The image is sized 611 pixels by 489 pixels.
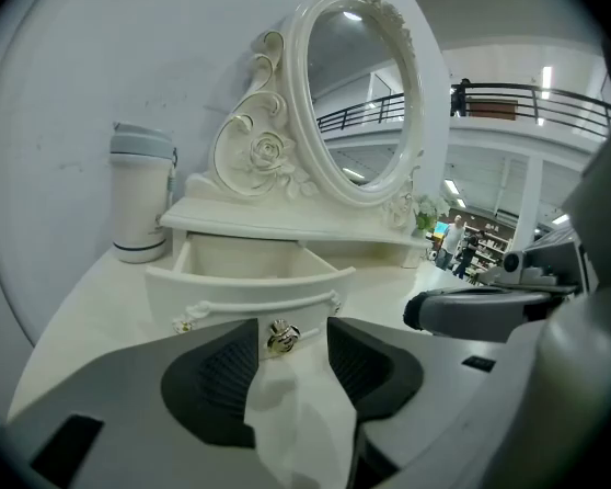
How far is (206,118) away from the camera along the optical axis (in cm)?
21.9

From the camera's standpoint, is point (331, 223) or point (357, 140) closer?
point (331, 223)

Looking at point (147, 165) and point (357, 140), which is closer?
point (147, 165)

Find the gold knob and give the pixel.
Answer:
(281, 336)

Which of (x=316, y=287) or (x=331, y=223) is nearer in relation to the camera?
(x=316, y=287)

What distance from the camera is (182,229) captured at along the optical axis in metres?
0.140

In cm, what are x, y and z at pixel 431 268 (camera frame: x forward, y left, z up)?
(57.7, -50.5, -9.9)

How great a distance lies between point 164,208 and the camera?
0.186 metres

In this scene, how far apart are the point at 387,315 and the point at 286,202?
0.267 meters

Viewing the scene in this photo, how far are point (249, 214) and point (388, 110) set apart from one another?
194.88 inches

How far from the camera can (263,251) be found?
0.198m

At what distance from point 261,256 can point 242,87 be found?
0.320 m

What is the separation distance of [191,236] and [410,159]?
657 mm

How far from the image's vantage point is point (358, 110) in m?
3.705

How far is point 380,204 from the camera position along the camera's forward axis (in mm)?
464

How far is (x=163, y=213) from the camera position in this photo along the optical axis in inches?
7.29

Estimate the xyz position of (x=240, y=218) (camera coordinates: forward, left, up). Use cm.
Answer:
(18.2, 7.6, 3.0)

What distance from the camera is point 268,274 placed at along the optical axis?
0.217m
